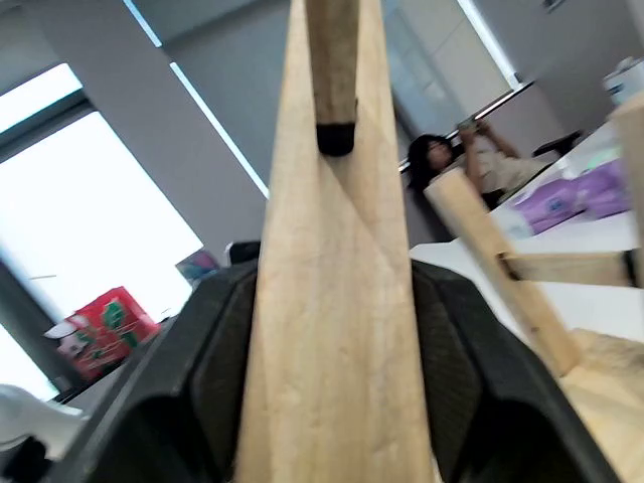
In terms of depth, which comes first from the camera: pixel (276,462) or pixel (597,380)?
Going with pixel (276,462).
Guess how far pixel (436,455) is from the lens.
Its depth is about 7 cm.
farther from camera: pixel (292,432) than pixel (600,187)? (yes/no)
No
